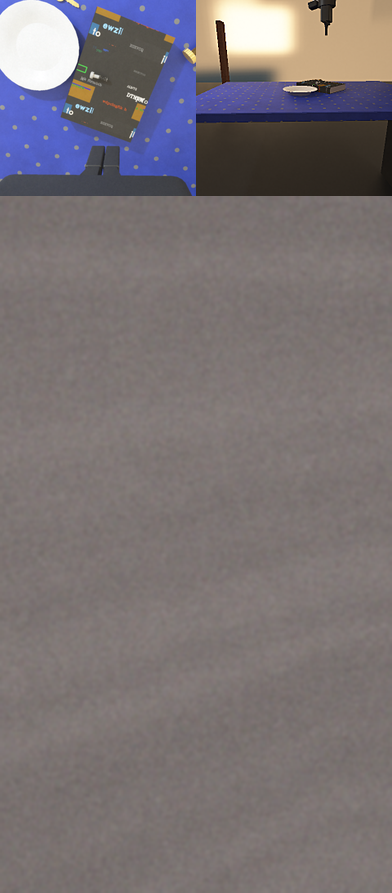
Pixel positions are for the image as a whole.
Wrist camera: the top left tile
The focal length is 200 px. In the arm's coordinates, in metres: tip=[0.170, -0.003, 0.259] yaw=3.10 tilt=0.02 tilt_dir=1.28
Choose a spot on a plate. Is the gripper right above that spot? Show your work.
Plate: at (35, 45)
Going straight down, the gripper lands at: (116, 89)
Gap right in the picture: about -0.143 m
Gap up in the picture: about 0.074 m
Picture right, in the arm's axes = (cos(yaw), sin(yaw)) = (cos(3.10), sin(3.10)) = (-0.999, 0.042)
Picture up, in the arm's axes = (-sin(yaw), cos(yaw)) = (-0.042, -0.999)
Move = gap right * picture right + gap up * picture up = -0.143 * (-0.999, 0.042) + 0.074 * (-0.042, -0.999) = (0.140, -0.080) m
Goal = tip + move = (0.170, -0.003) + (0.140, -0.080) = (0.310, -0.083) m
Length of the move = sqrt(0.140^2 + (-0.080)^2) = 0.161 m
Lined up (within 0.02 m)? 0.161 >= 0.02, so no
